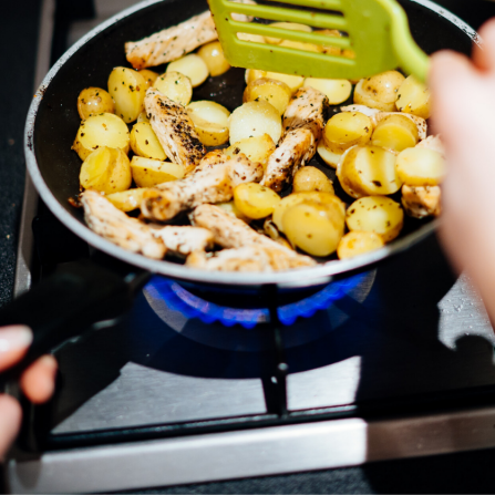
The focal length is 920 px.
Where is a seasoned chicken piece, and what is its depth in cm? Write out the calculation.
Location: (176, 40)
Edge pixels: (126, 59), (255, 2)
Apparent span = sqrt((255 - 126)^2 + (59 - 2)^2) = 141 px
Real span: about 9.3 cm
Depth = focal length * real span / apparent span = 920 * 9.3 / 141 = 60.7 cm
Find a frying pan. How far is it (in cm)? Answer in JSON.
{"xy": [120, 266], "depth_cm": 45.3}
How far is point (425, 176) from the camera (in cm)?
50.4
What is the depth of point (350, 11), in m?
0.49
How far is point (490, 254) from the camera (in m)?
0.36
